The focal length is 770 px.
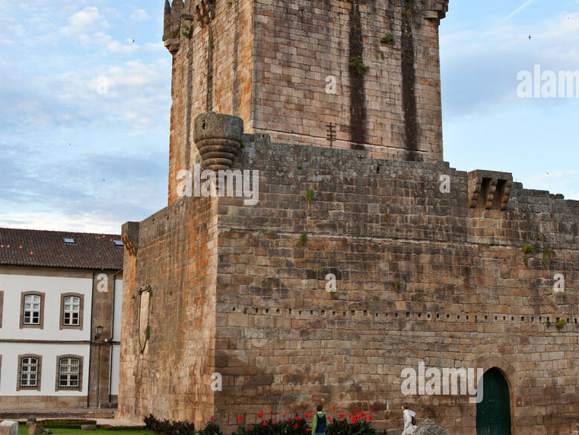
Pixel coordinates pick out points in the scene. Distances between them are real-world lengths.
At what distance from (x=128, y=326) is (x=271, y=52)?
11837mm

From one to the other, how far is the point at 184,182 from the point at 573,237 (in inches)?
498

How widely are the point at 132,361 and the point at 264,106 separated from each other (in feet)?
35.6

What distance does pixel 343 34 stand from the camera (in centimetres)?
2441

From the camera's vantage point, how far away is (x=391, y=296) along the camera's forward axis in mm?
21502

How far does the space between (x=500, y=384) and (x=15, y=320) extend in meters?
24.4

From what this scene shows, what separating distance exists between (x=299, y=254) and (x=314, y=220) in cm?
105

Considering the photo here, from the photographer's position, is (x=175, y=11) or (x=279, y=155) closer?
(x=279, y=155)

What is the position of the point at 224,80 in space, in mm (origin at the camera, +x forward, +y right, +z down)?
(24507, -2067, -4369)

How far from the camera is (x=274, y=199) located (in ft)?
67.5

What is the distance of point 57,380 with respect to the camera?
1485 inches

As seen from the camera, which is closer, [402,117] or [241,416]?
[241,416]

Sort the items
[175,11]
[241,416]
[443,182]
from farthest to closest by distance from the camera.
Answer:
[175,11] → [443,182] → [241,416]

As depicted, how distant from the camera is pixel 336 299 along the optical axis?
20825mm

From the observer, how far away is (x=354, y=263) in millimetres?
21206

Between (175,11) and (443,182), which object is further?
(175,11)

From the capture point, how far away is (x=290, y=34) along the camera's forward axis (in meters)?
23.4

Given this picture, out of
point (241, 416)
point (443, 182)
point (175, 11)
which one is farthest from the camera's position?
point (175, 11)

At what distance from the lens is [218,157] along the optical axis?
19983 mm

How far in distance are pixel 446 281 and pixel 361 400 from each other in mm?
4257

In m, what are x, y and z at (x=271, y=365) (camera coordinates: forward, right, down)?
(19.80, -0.48, 3.78)

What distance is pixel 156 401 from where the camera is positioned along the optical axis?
24006 mm

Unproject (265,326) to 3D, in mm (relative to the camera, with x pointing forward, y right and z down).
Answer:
(19878, -635, 2802)
